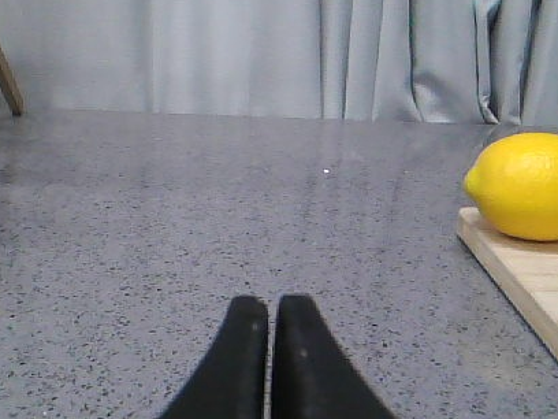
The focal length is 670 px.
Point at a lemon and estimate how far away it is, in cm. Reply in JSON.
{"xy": [543, 186], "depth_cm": 37.7}
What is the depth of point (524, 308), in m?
0.345
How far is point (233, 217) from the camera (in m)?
0.472
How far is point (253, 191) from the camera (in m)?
0.528
